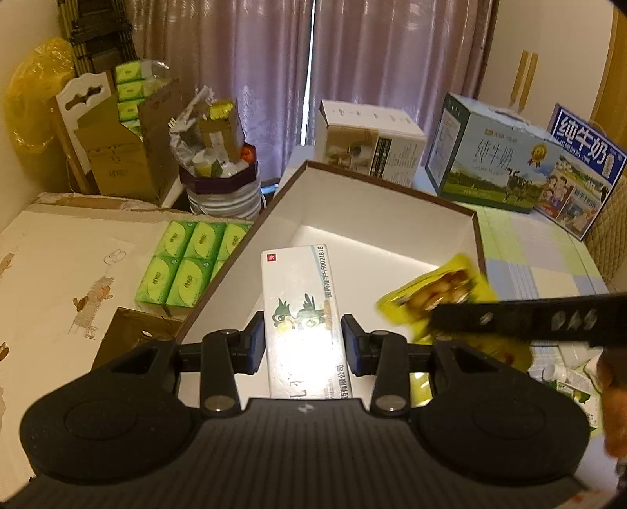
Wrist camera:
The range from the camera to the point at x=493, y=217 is 535 millimeters.
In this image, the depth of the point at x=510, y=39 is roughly 729 millimeters.
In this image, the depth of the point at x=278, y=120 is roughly 1439 millimeters.
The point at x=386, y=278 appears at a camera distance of 400 millimeters.
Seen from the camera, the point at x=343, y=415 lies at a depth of 57 millimeters.
